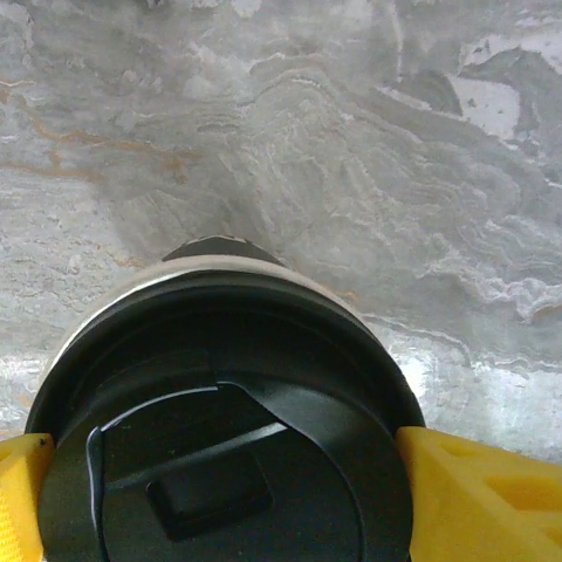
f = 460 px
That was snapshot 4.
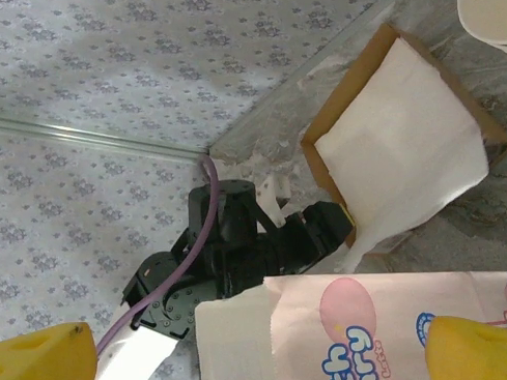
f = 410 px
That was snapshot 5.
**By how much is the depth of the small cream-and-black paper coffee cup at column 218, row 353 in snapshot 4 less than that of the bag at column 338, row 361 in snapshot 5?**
150 millimeters

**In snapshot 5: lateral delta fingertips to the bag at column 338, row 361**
46 millimeters to the right

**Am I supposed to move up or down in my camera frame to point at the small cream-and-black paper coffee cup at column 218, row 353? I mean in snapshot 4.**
Up

